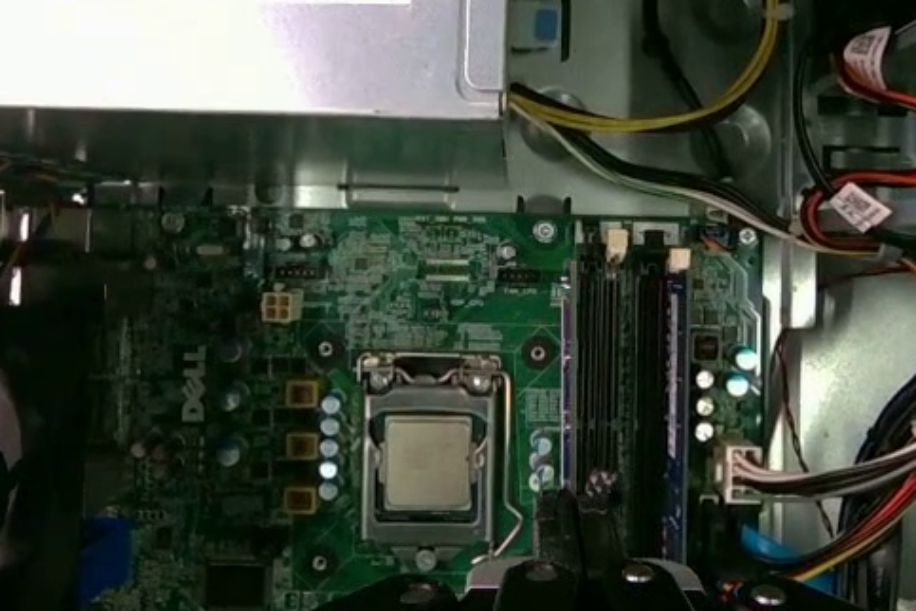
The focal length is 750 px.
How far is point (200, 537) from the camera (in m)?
0.262
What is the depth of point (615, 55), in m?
0.283
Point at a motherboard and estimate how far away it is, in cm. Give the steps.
Location: (344, 397)
Edge pixels: (97, 440), (763, 426)
Size in the image = sqrt((763 - 97)^2 + (440 - 426)^2) = 666 px
Actual size: about 23.5 cm
Distance from the camera = focal length * actual size / size in the image = 750 * 23.5 / 666 = 26.5 cm
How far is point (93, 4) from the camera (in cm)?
12.7
